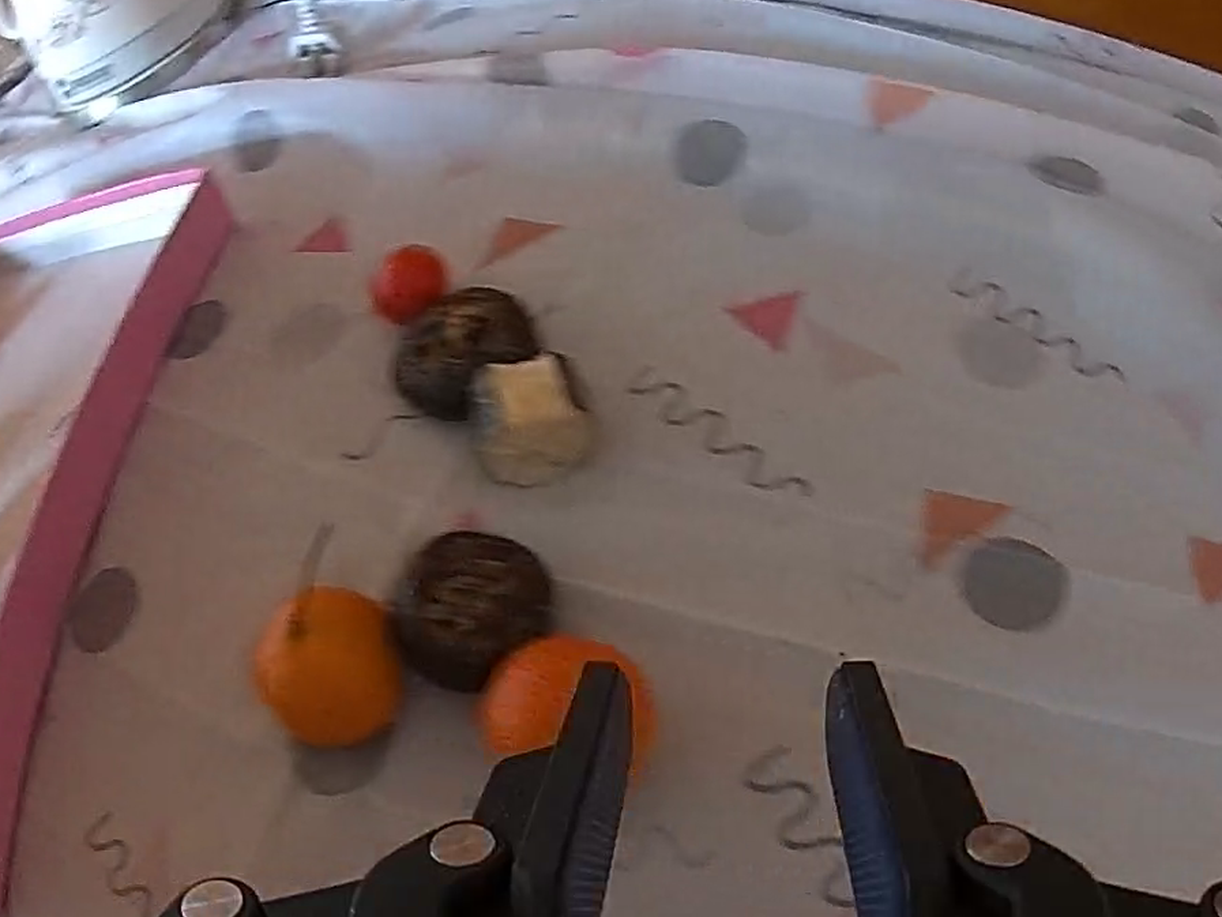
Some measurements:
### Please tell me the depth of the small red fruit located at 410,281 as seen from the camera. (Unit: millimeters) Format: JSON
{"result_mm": 263}

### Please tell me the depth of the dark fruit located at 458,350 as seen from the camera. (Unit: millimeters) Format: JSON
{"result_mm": 242}

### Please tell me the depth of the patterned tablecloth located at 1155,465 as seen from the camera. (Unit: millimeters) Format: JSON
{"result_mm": 240}

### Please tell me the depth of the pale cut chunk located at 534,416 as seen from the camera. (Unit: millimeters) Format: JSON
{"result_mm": 222}

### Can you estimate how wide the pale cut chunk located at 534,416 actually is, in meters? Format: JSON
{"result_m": 0.033}

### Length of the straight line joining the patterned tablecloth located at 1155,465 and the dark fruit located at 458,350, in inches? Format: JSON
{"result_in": 8.6}

